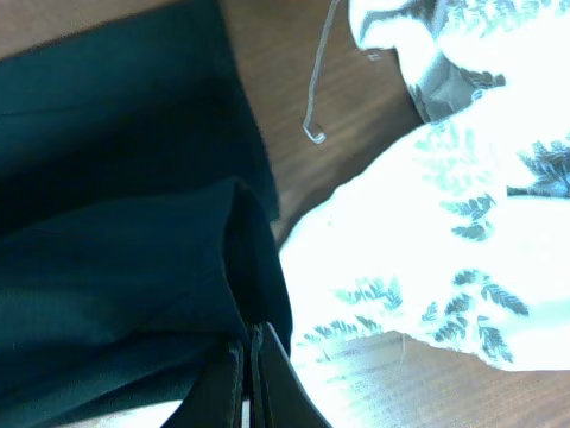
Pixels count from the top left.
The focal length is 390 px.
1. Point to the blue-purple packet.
I can't tell, because I don't see any blue-purple packet.
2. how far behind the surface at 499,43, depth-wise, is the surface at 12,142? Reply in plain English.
Something like 38 millimeters.
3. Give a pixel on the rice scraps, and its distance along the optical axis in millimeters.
The camera can't see the rice scraps from here.
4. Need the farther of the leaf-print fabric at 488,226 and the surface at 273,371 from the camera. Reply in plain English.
Farther: the leaf-print fabric at 488,226
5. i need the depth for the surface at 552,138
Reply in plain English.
About 190 millimeters from the camera.
